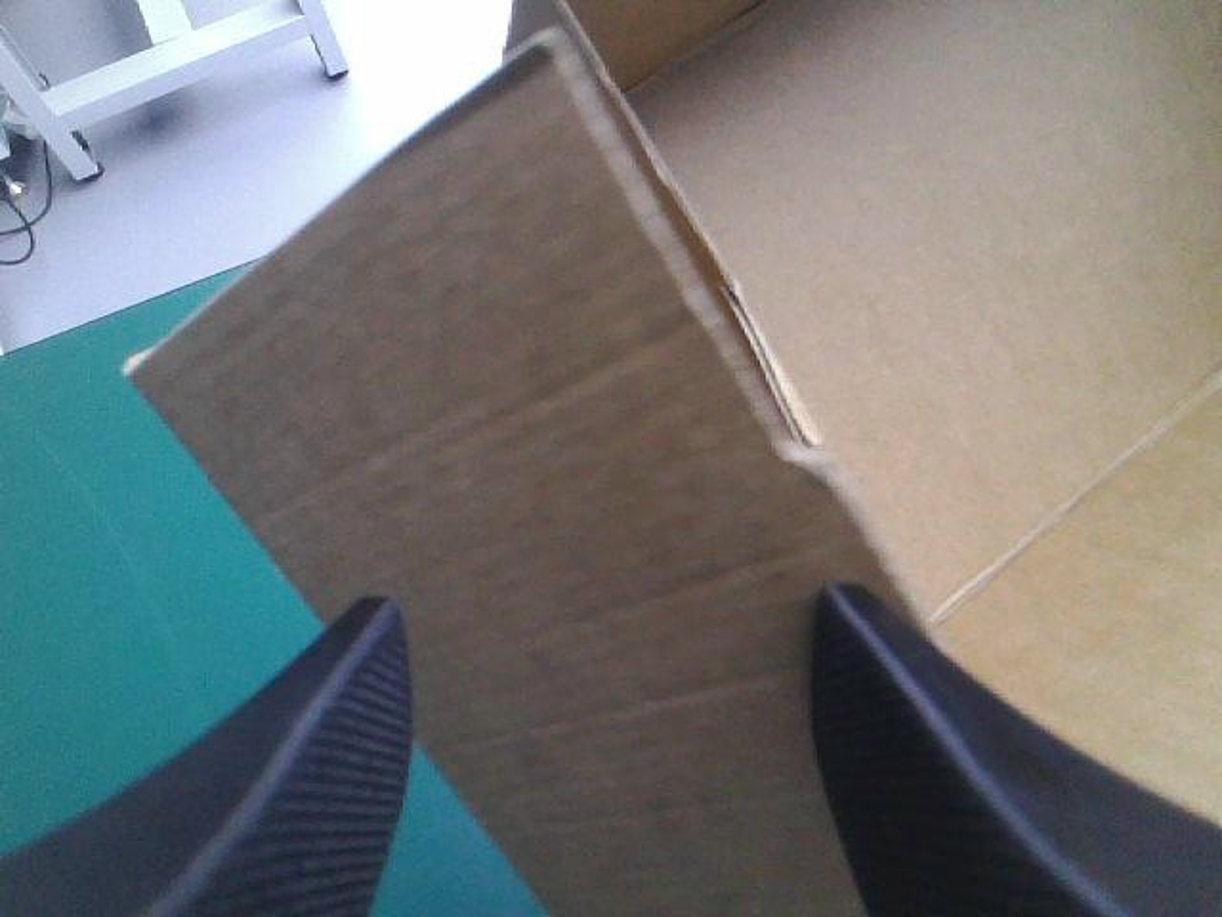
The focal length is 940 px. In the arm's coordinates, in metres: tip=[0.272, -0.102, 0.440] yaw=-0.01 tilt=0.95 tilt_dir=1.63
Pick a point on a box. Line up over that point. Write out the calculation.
Box: pixel (573, 440)
Going straight down, the gripper lands at: (631, 707)
Gap right in the image: about -0.003 m
Gap up in the image: about 0.024 m
Image right, in the arm's axes = (cos(yaw), sin(yaw)) = (cos(-0.01), sin(-0.01)) = (1.000, -0.010)
Image up, in the arm's axes = (-sin(yaw), cos(yaw)) = (0.010, 1.000)
Move = gap right * image right + gap up * image up = -0.003 * (1.000, -0.010) + 0.024 * (0.010, 1.000) = (-0.003, 0.024) m
Goal = tip + move = (0.272, -0.102) + (-0.003, 0.024) = (0.269, -0.078) m
Distance to move = sqrt((-0.003)^2 + 0.024^2) = 0.024 m
Already lined up (within 0.02 m)? 0.024 >= 0.02, so no
